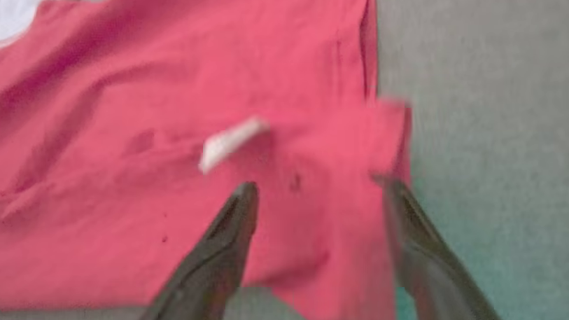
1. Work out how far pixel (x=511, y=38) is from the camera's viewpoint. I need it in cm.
I'd say 16.1 centimetres.
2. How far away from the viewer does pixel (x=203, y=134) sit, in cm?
I'd say 18.5 centimetres.
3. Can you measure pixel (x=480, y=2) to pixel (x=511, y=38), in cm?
Best guess: 3.0 centimetres.
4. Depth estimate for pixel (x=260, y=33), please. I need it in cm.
It's roughly 21.4 centimetres from the lens.
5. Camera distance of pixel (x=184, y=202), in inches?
It's 6.8 inches away.
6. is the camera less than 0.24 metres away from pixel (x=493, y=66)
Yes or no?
Yes.
